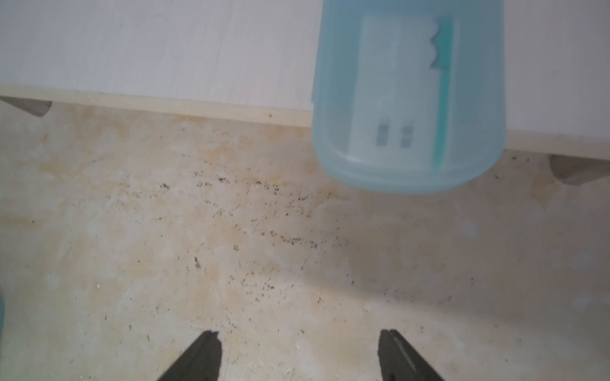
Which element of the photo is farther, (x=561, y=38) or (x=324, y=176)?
(x=324, y=176)

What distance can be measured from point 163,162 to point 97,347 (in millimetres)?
146

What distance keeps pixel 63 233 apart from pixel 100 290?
0.212 ft

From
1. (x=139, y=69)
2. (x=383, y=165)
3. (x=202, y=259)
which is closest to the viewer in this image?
(x=383, y=165)

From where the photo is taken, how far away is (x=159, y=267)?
18.3 centimetres

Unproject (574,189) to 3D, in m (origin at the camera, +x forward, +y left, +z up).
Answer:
(0.153, -0.172, 0.001)

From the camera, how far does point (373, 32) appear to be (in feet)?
0.364

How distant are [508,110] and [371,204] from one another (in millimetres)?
87

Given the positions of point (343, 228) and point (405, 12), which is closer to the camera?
point (405, 12)

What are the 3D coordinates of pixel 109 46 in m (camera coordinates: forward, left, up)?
(0.150, 0.126, 0.086)

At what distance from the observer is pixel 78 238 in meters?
0.200

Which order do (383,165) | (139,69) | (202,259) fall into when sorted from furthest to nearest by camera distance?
(202,259), (139,69), (383,165)

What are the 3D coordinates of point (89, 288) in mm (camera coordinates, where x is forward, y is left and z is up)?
(189, 180, -76)

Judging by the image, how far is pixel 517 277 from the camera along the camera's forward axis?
14.8 centimetres

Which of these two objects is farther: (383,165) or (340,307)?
(340,307)

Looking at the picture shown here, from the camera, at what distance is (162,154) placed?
0.670 ft

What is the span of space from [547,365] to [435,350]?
0.061 metres

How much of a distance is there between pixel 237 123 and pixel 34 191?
0.209 m

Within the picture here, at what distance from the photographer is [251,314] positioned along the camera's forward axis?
16.6 cm

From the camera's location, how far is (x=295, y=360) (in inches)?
6.12

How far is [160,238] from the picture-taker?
0.188 m

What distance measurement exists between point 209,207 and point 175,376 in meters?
0.133

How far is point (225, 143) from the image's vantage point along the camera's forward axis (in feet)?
0.645
